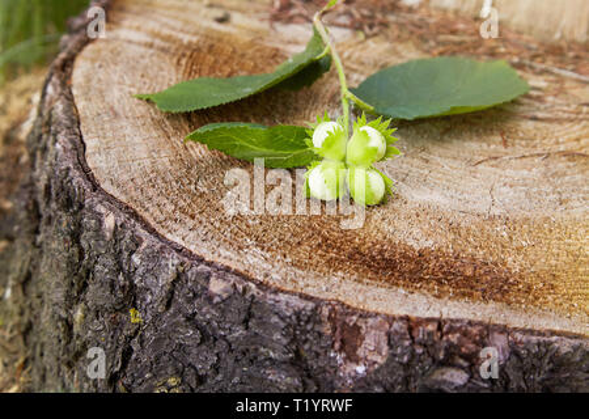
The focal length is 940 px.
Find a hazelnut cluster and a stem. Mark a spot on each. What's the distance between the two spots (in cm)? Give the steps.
Hazelnut cluster: at (350, 160), depth ≈ 35.8 cm
Stem: at (337, 64), depth ≈ 40.8 cm
Offset in the image plane ≈ 4.4 cm
Depth offset = 40.8 - 35.8 = 5.0 cm
Straight-line distance = √(offset in the image plane² + depth offset²) = √(4.4² + 5.0²) = 6.7 cm
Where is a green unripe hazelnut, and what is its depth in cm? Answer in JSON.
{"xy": [365, 186], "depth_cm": 35.9}
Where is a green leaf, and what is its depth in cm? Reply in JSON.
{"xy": [242, 84], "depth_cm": 41.9}
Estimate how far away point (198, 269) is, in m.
0.341
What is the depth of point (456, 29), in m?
0.527
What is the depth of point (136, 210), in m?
0.359
